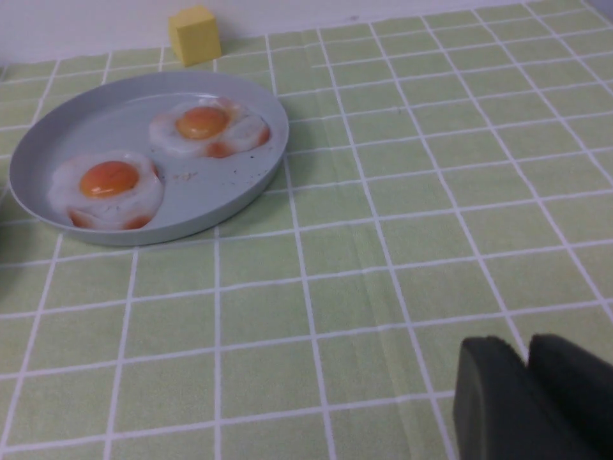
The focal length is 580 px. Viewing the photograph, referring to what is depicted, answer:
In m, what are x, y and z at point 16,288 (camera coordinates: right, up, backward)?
(-0.163, -0.033, -0.321)

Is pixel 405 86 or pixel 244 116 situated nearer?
pixel 244 116

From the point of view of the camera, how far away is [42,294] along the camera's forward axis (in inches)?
12.45

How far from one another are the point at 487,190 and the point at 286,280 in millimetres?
140

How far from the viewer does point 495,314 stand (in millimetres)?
290

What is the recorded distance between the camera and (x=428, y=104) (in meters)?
0.44

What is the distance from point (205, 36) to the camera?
49.7 centimetres

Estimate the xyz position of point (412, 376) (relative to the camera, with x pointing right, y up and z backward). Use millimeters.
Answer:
(48, -67, -266)

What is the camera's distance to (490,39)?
50.9 centimetres

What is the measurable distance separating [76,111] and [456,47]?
12.40 inches

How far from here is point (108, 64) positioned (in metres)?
0.52

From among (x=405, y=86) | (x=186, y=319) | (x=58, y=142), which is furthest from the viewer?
(x=405, y=86)

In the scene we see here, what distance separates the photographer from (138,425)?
0.835 feet

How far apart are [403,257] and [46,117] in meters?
0.28

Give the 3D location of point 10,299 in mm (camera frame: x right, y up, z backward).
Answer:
(-163, -39, -314)

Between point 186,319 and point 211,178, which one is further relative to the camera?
point 211,178

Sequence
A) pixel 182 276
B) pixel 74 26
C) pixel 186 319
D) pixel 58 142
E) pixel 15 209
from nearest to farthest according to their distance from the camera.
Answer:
pixel 186 319 < pixel 182 276 < pixel 15 209 < pixel 58 142 < pixel 74 26

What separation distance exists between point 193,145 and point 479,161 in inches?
7.58

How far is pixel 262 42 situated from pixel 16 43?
22.4 cm

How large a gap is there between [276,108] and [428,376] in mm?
227

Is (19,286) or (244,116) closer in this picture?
(19,286)

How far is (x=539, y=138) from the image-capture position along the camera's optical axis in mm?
397

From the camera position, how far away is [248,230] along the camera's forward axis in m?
0.34
